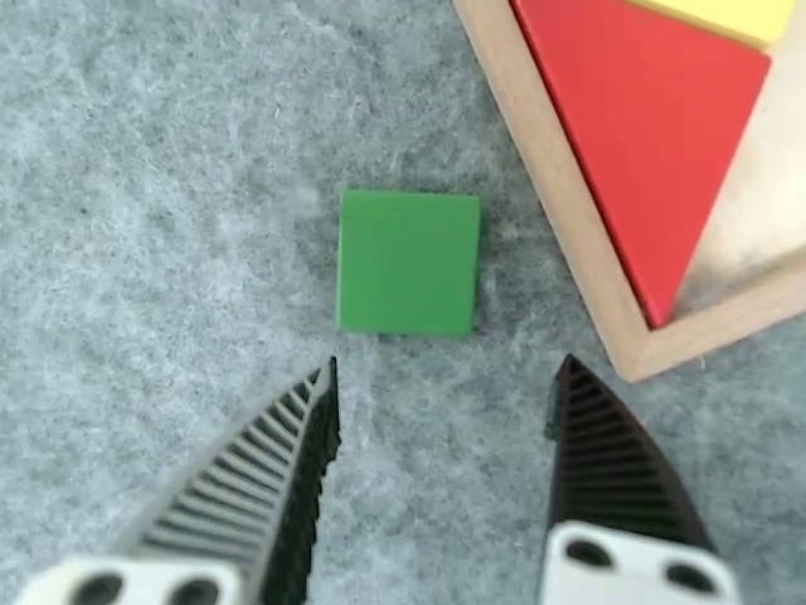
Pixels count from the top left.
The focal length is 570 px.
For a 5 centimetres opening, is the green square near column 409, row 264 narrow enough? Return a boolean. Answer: True
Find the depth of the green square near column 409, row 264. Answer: 0.132 metres
